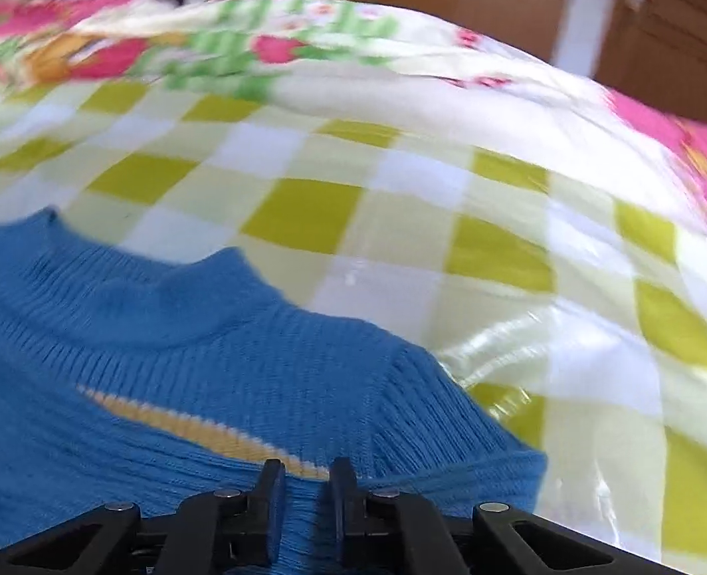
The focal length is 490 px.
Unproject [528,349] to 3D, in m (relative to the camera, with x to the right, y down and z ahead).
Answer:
(0.077, 0.025, 0.206)

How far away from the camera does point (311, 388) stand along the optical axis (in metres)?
0.178

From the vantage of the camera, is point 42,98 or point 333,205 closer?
point 333,205

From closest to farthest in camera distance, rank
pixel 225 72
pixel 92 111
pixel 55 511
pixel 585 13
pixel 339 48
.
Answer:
pixel 55 511 → pixel 92 111 → pixel 225 72 → pixel 339 48 → pixel 585 13

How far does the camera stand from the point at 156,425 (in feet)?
0.522

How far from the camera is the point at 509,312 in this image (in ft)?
0.733

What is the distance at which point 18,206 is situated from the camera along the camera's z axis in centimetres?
26.1

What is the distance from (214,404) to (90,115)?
33.2cm

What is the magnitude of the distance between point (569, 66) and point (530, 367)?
2475 millimetres

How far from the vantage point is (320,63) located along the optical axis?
431mm

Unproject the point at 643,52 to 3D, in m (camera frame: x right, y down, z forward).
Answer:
(1.493, -1.250, 2.027)

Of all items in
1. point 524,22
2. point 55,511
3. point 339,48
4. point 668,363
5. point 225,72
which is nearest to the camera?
point 55,511

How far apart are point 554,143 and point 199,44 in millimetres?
486

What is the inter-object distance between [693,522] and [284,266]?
0.723 feet

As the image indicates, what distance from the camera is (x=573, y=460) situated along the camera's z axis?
0.536 ft

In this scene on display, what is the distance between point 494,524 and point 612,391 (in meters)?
0.144

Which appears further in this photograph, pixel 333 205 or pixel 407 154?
pixel 407 154

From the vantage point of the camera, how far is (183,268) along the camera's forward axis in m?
0.222

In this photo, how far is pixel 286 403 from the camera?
0.565 feet

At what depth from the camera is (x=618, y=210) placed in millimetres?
331

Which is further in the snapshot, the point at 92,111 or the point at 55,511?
the point at 92,111

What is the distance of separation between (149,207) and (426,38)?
0.711m

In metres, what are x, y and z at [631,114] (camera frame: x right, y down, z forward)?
(0.428, -0.277, 0.645)
